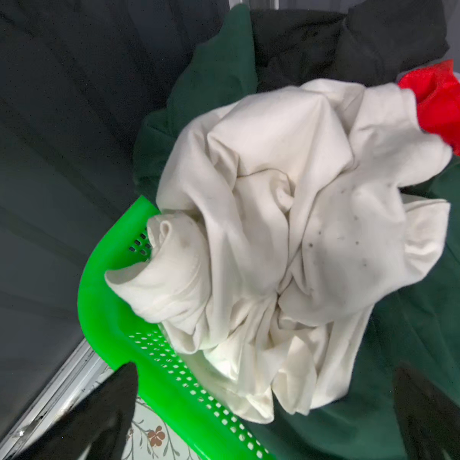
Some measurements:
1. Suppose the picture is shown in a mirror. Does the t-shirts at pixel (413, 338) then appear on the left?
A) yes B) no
A) yes
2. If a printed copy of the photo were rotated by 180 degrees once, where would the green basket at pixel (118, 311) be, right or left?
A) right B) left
A) right
